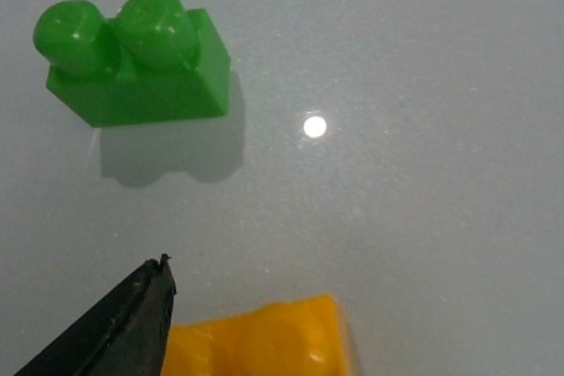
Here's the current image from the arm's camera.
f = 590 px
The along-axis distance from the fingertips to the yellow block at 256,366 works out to 3.1 cm.
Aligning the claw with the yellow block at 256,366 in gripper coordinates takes 3.2 cm to the left and 7.1 cm down.
